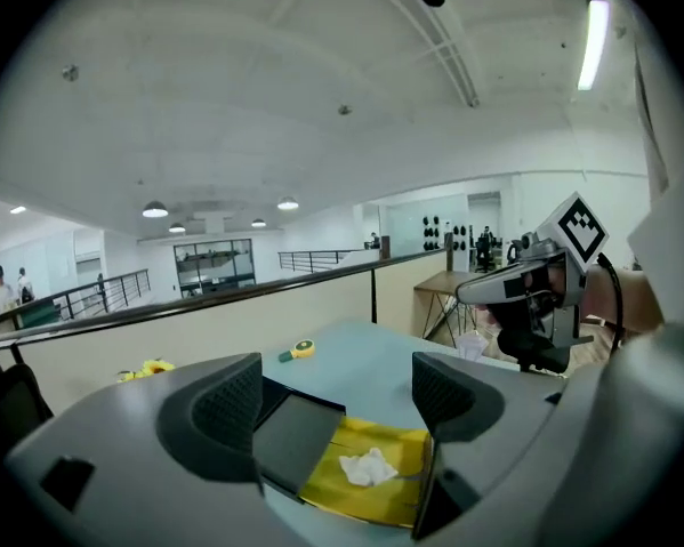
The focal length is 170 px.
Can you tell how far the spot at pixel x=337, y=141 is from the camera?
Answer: approximately 3.40 m
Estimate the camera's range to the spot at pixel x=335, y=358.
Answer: approximately 0.62 m
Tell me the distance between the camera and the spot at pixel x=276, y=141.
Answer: approximately 3.02 m
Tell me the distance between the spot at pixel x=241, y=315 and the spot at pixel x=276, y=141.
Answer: approximately 4.00 m
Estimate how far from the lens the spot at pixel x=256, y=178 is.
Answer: approximately 4.41 m
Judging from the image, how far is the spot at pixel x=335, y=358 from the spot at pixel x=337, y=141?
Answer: approximately 4.39 m
